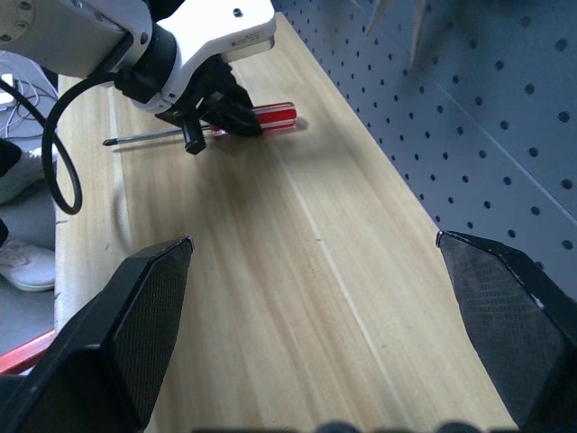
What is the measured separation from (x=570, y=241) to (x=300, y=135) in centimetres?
23.6

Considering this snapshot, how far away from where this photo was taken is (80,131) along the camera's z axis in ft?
1.117

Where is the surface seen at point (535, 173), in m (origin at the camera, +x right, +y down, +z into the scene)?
(0.143, -0.026, 0.199)

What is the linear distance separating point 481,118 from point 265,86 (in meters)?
0.248

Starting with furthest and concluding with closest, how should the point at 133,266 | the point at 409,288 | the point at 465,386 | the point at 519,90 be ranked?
the point at 409,288
the point at 465,386
the point at 519,90
the point at 133,266

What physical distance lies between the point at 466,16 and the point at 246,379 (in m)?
0.260

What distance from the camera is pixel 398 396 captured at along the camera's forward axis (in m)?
0.215

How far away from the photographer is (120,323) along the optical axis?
0.210 ft

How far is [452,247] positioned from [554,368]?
0.042 metres

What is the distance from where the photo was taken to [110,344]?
2.39 inches

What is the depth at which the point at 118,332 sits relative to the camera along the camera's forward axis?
0.063 m

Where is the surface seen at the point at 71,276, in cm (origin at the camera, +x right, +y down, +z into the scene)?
(-15.0, 4.1, 25.2)

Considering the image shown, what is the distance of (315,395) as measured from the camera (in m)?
0.214

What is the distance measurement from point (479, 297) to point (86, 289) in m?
0.247

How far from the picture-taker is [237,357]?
22.5 cm

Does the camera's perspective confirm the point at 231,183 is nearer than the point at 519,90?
No

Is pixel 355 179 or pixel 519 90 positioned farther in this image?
pixel 355 179

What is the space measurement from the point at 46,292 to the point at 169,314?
3.510ft

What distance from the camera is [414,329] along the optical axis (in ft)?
0.792

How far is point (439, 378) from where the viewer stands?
0.223 metres

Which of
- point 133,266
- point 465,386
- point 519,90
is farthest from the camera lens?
point 465,386

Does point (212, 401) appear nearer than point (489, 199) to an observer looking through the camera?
Yes

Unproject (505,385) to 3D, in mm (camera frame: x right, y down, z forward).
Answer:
(47, 35, 74)
